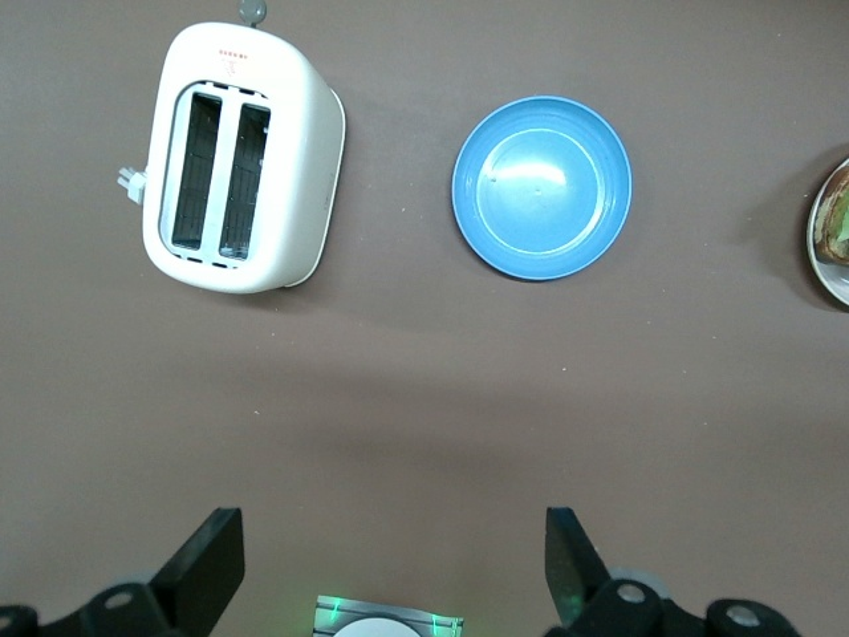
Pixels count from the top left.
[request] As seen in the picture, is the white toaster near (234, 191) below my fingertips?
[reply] no
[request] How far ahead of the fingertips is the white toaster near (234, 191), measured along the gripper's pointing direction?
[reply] around 30.2 centimeters
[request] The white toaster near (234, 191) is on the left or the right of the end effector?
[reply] left
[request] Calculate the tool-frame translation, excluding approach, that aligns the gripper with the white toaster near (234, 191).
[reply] left: 16.2 centimeters, up: 15.3 centimeters
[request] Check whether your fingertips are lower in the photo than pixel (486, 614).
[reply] no
